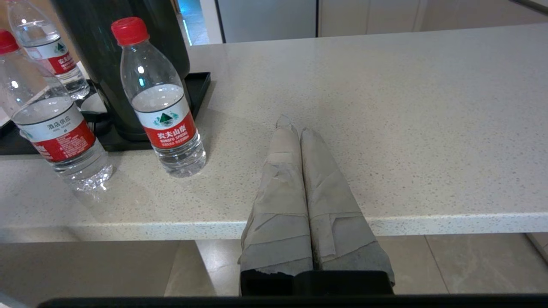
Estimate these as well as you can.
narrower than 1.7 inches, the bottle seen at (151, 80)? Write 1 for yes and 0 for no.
0

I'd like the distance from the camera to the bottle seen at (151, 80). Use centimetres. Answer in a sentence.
Measured from the camera, the bottle seen at (151, 80) is 29.4 centimetres away.

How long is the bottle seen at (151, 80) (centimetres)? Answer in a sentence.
Judging from the image, the bottle seen at (151, 80) is about 20.3 centimetres long.

